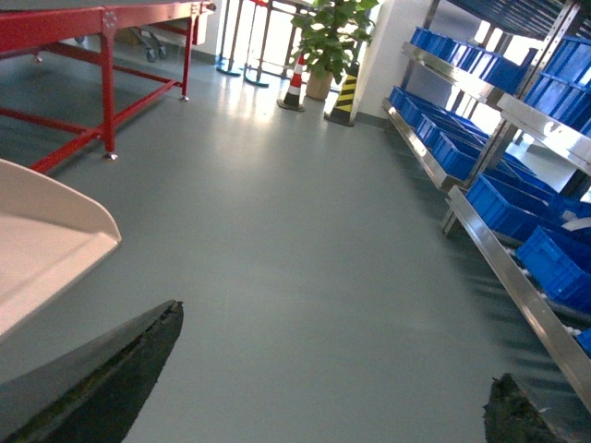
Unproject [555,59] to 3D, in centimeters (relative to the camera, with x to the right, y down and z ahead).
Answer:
(116.3, -77.8, 169.7)

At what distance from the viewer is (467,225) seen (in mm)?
1980

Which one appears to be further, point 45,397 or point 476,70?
point 476,70

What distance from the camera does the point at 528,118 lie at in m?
1.719

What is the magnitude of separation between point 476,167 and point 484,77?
1.724ft

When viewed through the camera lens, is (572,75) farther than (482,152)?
No

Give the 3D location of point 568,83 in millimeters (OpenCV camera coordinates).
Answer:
(1111, -606, 1542)

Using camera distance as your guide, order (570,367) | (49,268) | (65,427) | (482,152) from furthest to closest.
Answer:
(482,152), (570,367), (49,268), (65,427)

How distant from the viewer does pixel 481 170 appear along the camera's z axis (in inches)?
86.91

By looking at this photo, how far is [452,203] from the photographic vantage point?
7.227ft

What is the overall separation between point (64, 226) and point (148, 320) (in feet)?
0.961

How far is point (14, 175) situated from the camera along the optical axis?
0.311 metres

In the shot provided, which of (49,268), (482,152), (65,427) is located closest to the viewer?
(65,427)

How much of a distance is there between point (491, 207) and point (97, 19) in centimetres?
209.0

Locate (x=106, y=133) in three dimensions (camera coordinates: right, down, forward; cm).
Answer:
(-110.5, -53.5, 207.5)

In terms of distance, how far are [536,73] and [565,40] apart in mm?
240

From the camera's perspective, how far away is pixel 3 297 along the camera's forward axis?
0.875 feet

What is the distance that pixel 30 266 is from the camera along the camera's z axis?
0.963 feet

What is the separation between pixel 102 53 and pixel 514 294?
2217 millimetres

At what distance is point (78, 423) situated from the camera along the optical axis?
0.066 metres

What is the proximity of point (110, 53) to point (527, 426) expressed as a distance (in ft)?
7.389

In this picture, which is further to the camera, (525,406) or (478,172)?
(478,172)

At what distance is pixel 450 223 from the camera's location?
242.6 centimetres
